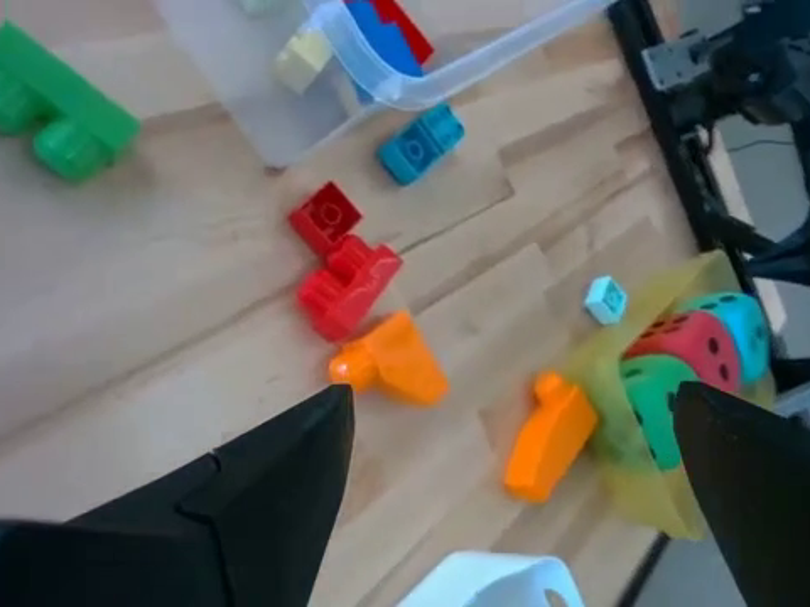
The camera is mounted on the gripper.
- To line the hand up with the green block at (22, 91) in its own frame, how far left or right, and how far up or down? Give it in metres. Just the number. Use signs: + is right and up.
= -0.212, 0.064
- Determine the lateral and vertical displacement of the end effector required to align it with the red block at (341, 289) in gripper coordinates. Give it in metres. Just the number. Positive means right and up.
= -0.088, -0.047
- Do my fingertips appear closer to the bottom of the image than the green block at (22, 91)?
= yes
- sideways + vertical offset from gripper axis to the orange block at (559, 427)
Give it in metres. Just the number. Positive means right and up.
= 0.060, -0.179
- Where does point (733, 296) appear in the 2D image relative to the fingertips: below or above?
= above
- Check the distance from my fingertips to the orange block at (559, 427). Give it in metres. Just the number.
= 0.334
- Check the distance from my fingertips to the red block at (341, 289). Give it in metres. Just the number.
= 0.241
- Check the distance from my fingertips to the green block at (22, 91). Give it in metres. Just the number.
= 0.277
